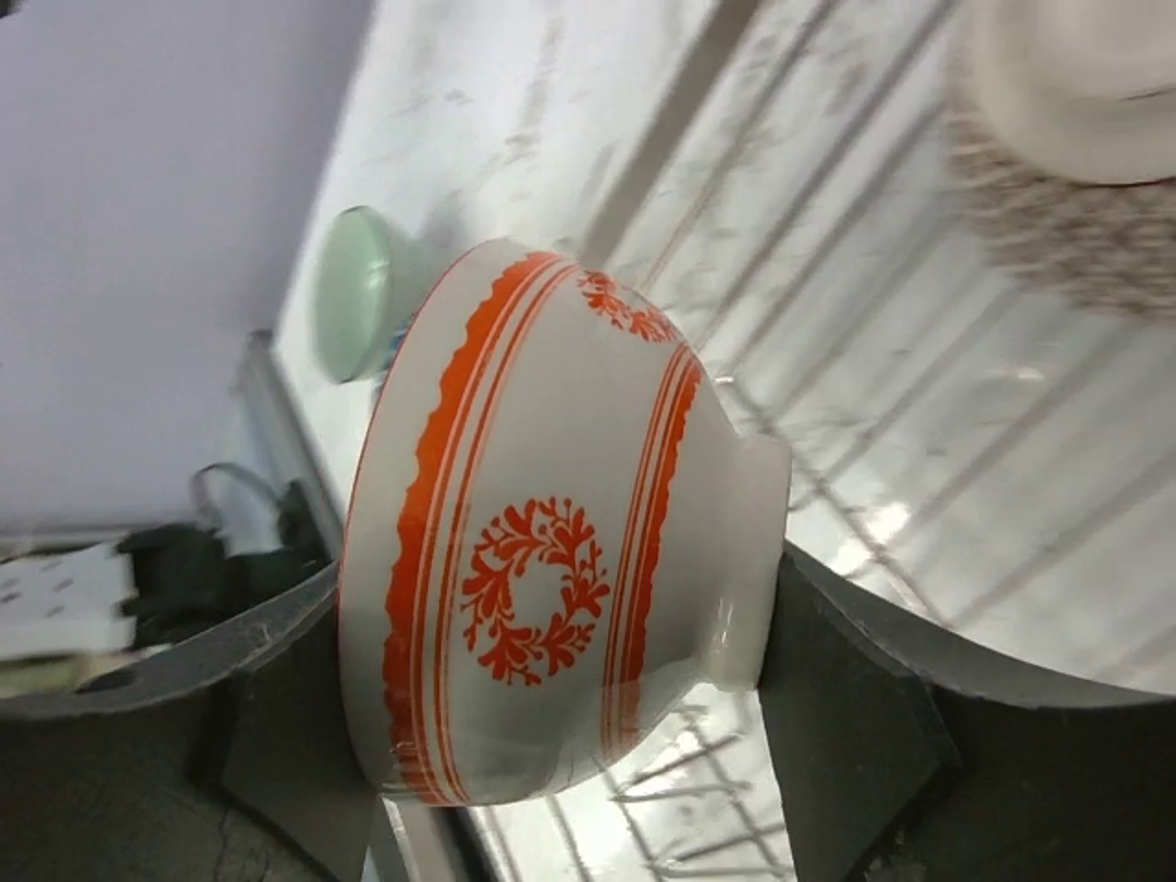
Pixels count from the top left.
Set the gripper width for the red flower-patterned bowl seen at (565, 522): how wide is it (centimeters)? 6.5
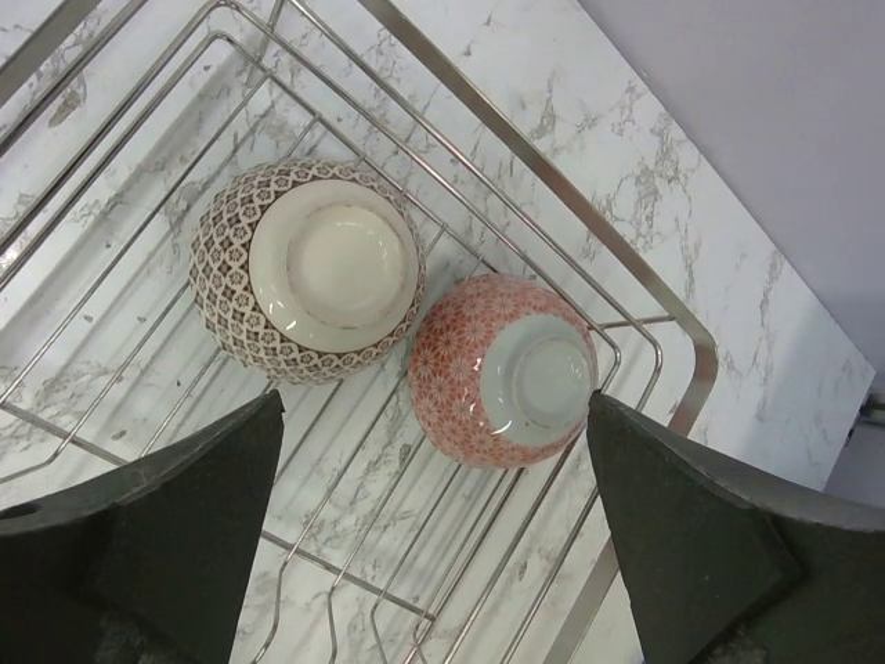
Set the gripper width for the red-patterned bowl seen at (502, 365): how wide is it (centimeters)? 10.0
